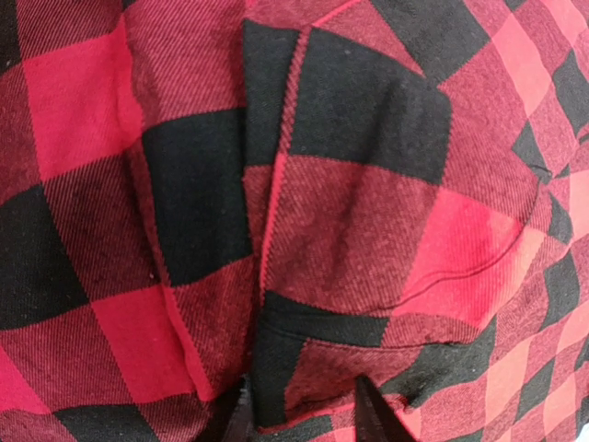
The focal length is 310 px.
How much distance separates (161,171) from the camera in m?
0.072

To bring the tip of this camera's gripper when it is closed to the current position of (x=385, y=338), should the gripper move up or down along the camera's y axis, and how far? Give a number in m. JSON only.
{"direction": "up", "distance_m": 0.022}

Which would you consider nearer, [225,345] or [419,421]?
[225,345]

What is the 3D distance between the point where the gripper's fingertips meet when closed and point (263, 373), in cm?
1.8

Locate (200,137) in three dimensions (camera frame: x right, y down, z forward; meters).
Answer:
(-0.025, -0.023, 0.071)

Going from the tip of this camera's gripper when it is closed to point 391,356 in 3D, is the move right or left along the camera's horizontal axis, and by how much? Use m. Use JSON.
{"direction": "right", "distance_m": 0.026}

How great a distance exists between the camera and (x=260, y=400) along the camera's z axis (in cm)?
8.8

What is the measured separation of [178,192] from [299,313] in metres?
0.044

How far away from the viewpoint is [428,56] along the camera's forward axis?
0.086 meters

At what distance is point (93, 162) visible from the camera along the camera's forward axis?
72mm

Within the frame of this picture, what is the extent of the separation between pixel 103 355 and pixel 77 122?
72 millimetres

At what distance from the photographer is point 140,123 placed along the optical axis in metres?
0.072

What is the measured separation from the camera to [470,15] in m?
0.086

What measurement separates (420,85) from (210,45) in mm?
54

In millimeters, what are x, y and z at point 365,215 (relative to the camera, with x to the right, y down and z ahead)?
(15, -3, 72)

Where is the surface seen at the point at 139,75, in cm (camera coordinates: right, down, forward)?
(-4.3, -4.0, 6.6)

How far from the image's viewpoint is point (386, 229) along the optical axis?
7.2 cm

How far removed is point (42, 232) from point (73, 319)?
2.8 centimetres

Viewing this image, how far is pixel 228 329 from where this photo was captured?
8.5cm

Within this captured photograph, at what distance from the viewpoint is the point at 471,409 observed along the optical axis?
12.2 cm

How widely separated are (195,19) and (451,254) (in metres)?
0.091

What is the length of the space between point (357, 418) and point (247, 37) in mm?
111

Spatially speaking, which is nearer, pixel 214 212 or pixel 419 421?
pixel 214 212

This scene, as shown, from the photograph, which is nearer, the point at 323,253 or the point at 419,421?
the point at 323,253

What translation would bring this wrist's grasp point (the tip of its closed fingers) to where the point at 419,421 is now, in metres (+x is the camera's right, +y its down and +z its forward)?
(0.051, 0.032, 0.021)
